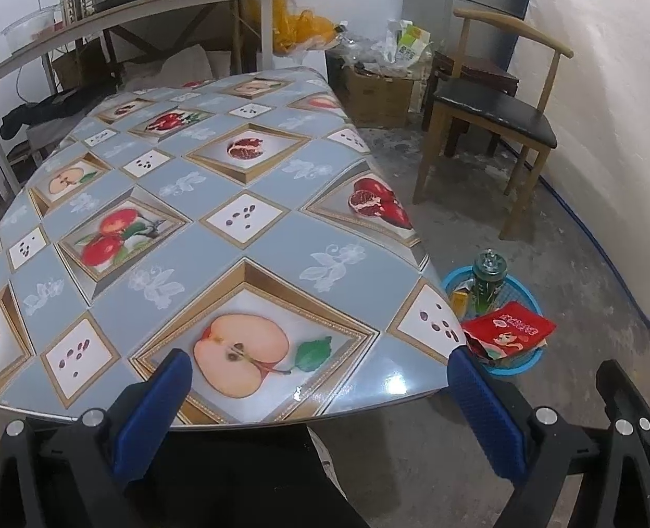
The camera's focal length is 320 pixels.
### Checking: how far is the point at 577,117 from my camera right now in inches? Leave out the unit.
38.6

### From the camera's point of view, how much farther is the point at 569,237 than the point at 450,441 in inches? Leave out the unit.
18.1

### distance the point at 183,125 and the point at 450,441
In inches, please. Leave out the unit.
31.8

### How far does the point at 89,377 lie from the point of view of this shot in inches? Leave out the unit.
7.3

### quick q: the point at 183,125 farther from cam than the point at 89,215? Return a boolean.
True

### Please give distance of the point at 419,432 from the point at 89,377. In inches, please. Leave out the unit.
24.5

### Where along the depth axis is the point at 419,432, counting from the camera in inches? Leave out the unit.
23.4

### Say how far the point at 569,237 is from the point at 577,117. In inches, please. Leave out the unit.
22.0

